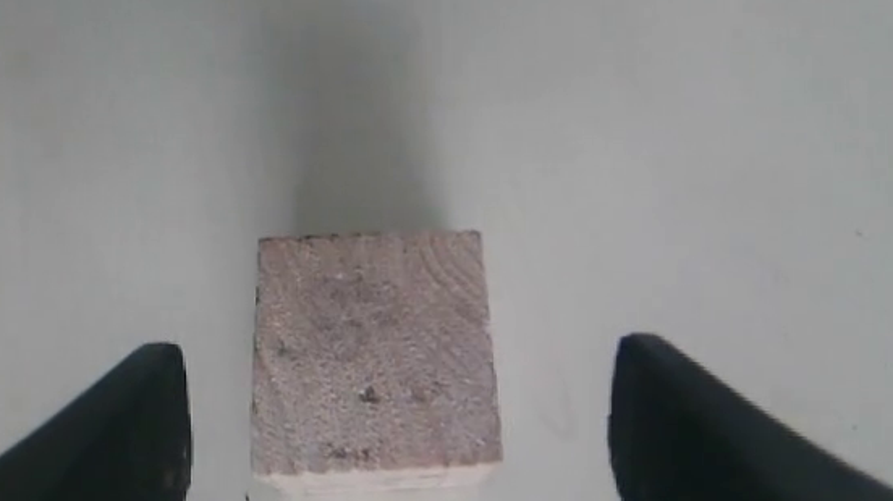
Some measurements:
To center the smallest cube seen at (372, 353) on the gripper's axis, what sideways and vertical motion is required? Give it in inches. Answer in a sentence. It's 0.2 inches left and 0.8 inches down in the gripper's frame.
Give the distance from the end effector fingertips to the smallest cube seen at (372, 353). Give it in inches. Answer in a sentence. The smallest cube seen at (372, 353) is located 2.0 inches from the end effector's fingertips.
